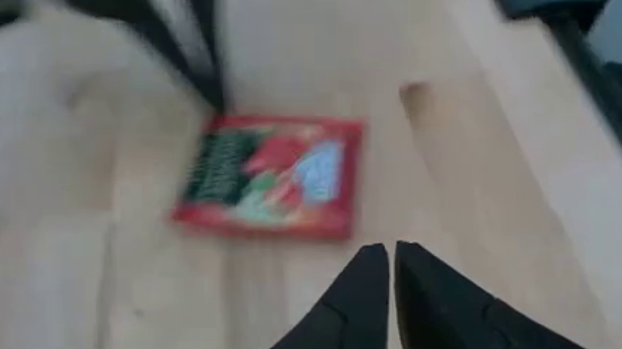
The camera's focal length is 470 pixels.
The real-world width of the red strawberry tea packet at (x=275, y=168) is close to 2.9 inches.
